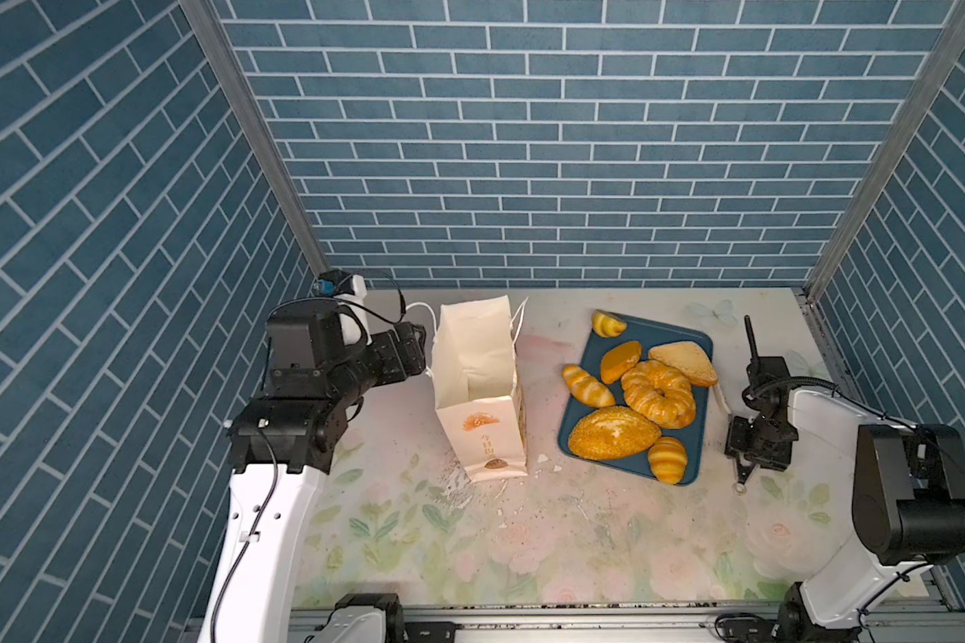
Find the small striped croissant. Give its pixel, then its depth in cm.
(668, 458), 91.0 cm
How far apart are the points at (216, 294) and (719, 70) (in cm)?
94.6
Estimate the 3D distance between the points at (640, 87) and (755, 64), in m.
0.198
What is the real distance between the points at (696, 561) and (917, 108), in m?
0.894
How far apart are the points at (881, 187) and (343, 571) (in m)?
1.247
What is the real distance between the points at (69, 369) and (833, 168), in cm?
127.3
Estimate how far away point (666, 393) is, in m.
0.986
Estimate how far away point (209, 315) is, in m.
0.821
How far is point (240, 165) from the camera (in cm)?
93.6
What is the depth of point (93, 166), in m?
0.622
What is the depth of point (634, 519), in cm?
88.3
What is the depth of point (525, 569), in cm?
82.7
